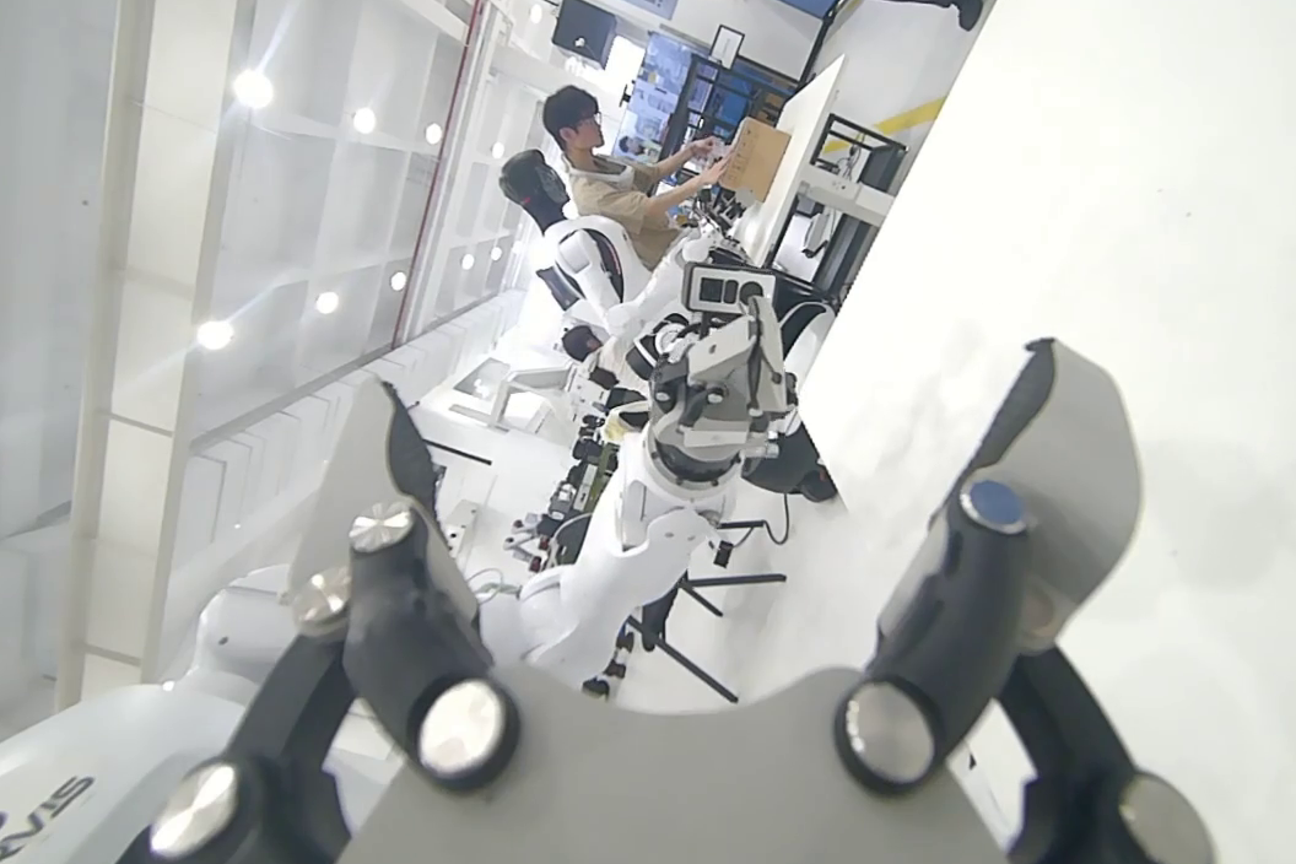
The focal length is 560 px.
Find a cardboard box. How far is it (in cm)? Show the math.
Location: (755, 154)
Endpoints: (740, 190), (766, 125)
Apparent span = √((766 − 740)² + (190 − 125)²) = 70 px
True span ≈ 21.2 cm
Depth = focal length × true span / apparent span = 560 × 21.2 / 70 = 169.6 cm
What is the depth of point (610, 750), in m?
0.057
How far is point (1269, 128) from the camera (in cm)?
24.2
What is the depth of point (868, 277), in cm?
63.1
